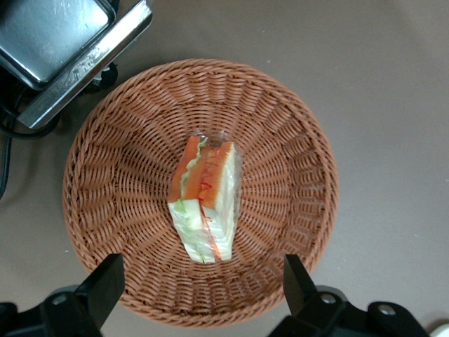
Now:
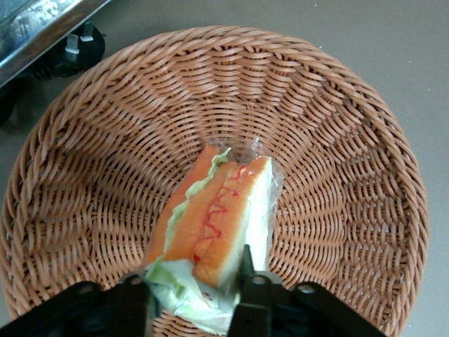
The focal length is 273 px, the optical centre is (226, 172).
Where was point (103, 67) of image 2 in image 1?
[119, 90]
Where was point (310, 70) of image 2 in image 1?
[252, 84]
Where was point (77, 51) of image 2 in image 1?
[100, 78]
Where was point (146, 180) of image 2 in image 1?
[150, 161]
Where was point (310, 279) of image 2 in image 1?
[268, 227]
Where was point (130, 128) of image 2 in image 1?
[137, 126]
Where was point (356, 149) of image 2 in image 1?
[291, 134]
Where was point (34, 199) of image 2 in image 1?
[81, 175]
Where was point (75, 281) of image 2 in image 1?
[107, 228]
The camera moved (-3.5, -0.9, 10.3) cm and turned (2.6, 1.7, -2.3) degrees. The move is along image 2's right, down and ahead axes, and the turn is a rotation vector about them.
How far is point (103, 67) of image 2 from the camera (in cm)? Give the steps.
Match in image 1: (119, 90)
Lens distortion: small
Corrected for the turn = (119, 90) rotated by (-2.6, -1.7, 2.3) degrees = (114, 98)
Parallax in y = 98 - 67 = 31 px
Pixels from centre = 98 - 172 = -74 px
Depth = (focal length × move down - pixels from centre × move ahead) / parallax = (273 × (-0.9) - (-74) × 10.3) / 31 = (-245.7 - (-762.2)) / 31 = 516.5 / 31 = 16.7 cm
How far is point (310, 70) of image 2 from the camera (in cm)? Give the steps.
Match in image 1: (252, 84)
Lens distortion: small
Corrected for the turn = (252, 84) rotated by (-2.6, -1.7, 2.3) degrees = (247, 99)
Parallax in x = 247 - 310 = -63 px
Pixels from centre = 247 - 226 = 21 px
Depth = (focal length × move right - pixels from centre × move ahead) / parallax = (273 × (-3.5) - 21 × 10.3) / (-63) = (-955.5 - 216.3) / (-63) = -1171.8 / (-63) = 18.6 cm
